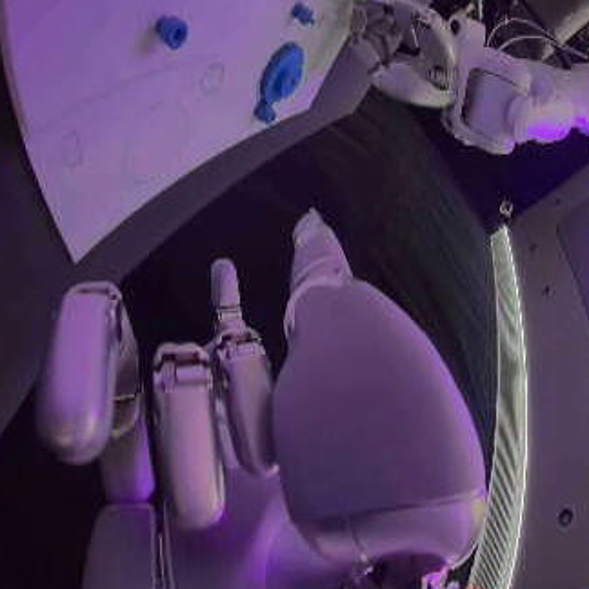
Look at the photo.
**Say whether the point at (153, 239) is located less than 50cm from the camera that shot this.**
yes

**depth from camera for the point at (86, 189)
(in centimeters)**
12.7

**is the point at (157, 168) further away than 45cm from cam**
no

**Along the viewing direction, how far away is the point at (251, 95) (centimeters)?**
22.7

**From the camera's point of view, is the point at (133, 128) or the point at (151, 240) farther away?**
point at (151, 240)

